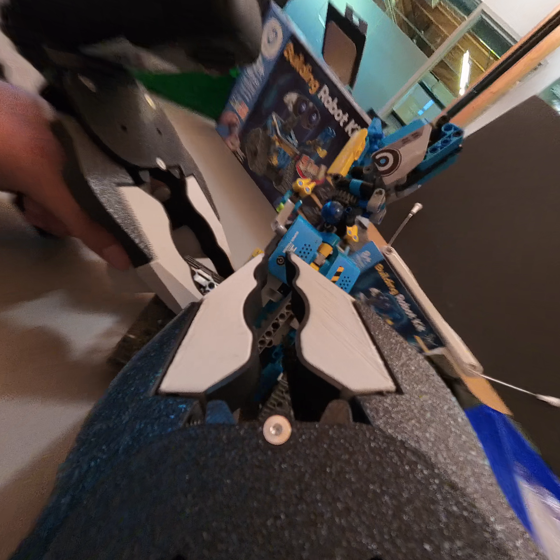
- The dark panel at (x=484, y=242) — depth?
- 33.8 centimetres
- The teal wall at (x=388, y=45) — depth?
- 316.6 centimetres
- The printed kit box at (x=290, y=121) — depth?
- 42.2 centimetres
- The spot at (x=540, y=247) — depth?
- 31.4 centimetres
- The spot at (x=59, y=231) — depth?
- 16.5 centimetres
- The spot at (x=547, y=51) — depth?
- 160.1 centimetres
